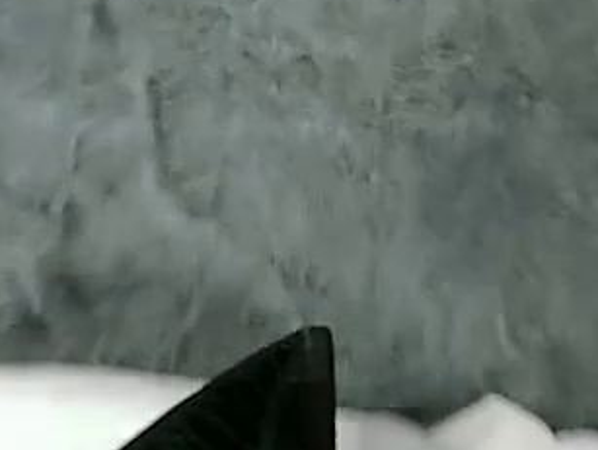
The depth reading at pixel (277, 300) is 18 cm.
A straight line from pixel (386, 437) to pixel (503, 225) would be 5 cm long.
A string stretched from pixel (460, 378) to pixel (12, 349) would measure 9 cm.
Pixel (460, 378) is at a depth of 18 cm.
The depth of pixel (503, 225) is 17 cm.
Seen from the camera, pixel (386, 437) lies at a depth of 18 cm.
